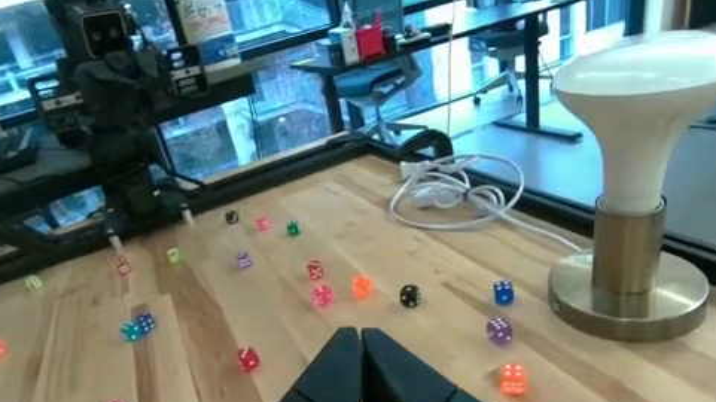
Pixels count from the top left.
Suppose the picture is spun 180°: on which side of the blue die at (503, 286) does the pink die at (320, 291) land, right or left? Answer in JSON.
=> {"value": "right"}
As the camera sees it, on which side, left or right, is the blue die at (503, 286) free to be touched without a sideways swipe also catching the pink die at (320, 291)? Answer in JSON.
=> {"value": "right"}
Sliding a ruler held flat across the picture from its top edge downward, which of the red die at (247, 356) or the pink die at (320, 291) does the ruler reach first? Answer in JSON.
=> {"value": "the pink die"}
